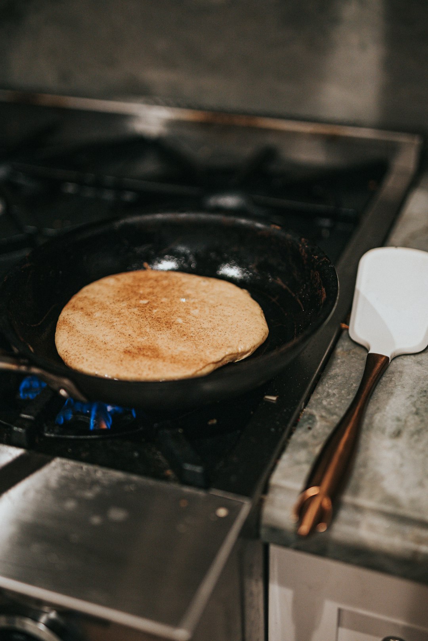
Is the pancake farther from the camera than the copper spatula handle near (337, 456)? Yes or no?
yes

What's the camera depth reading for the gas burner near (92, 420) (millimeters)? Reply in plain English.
Roughly 624 mm from the viewpoint.

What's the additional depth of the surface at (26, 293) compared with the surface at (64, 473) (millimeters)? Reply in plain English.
It's 92 mm deeper.

